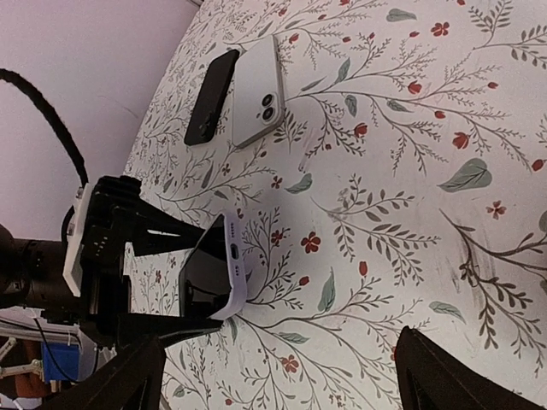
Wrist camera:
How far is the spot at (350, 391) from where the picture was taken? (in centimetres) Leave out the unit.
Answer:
16.2
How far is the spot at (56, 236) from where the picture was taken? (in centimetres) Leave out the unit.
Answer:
59.5
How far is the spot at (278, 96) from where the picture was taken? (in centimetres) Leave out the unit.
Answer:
27.6
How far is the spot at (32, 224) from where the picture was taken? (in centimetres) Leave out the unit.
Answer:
54.4
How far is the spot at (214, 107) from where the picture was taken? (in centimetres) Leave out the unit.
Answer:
36.2
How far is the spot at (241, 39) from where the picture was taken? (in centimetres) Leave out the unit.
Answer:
38.5
